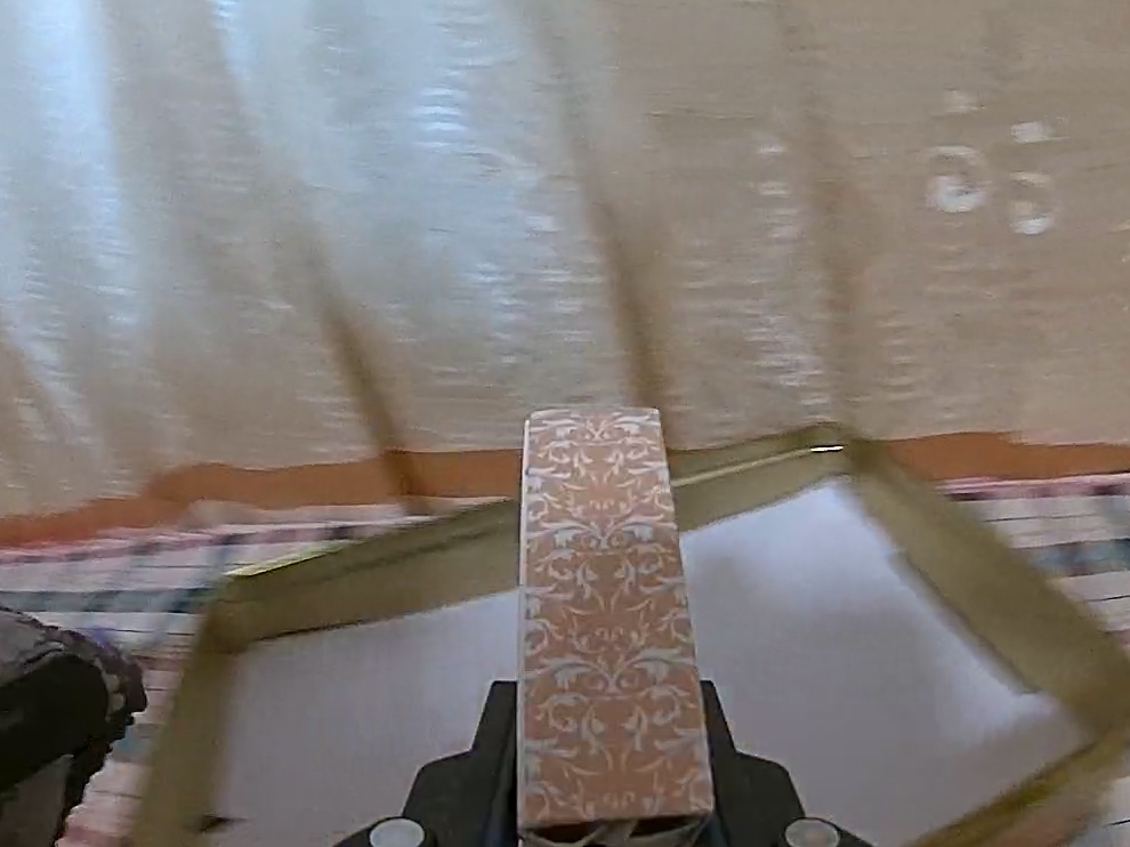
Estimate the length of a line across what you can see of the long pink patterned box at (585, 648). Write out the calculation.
Actual span ~ 2.4 cm
Edges: (521, 648), (693, 648)
Apparent span = 693 - 521 = 172 px
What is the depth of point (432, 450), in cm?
39.0
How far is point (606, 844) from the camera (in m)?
0.09
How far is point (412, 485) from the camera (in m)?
0.40
